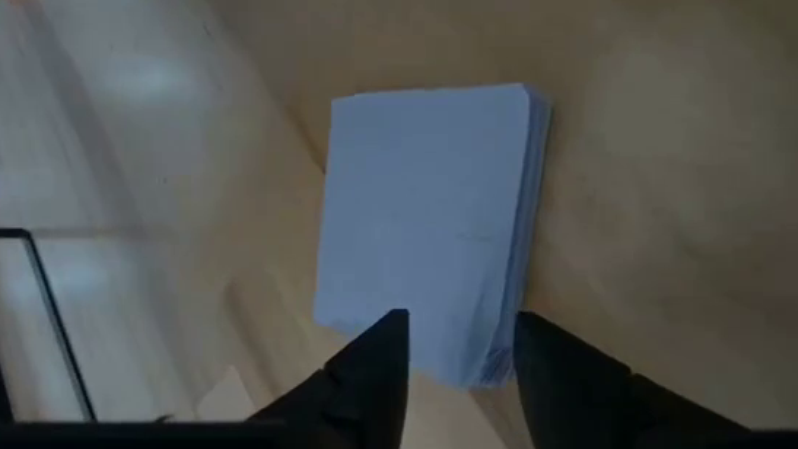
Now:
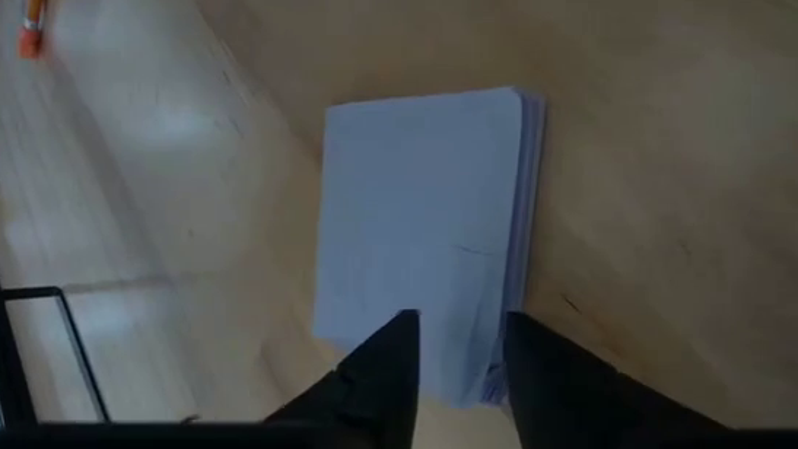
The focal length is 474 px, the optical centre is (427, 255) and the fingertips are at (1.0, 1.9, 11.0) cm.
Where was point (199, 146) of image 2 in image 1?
[178, 102]
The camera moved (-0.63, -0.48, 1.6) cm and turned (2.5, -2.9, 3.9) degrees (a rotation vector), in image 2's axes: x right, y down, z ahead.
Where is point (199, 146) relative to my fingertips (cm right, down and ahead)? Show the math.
Match in image 1: (178, 102)
Lens distortion: small
Without the rotation = (178, 102) rotated by (-2.5, 2.9, -3.9) degrees = (202, 144)
Shift in x = 202 - 199 = 3 px, too small to triangulate
Depth by eye ≈ 21.3 cm
Right of the camera ≈ -10.4 cm
Down from the camera ≈ -4.9 cm
From the fingertips = (right, down, depth) - fingertips = (-10.4, -4.9, 21.3) - (1.0, 1.9, 11.0) = (-11.4, -6.8, 10.3) cm
Between the fingers? no
